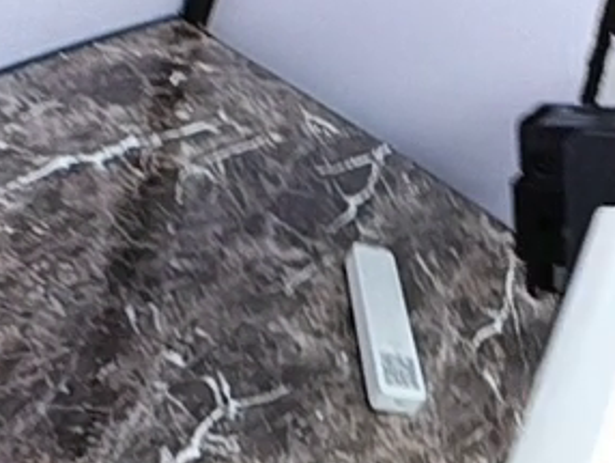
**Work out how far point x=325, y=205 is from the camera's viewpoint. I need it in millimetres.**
Around 651mm

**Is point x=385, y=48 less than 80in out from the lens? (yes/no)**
Yes

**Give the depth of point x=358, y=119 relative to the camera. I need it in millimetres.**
Around 865mm

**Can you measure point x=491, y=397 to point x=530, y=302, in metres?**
Around 0.145m

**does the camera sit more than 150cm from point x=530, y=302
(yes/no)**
No

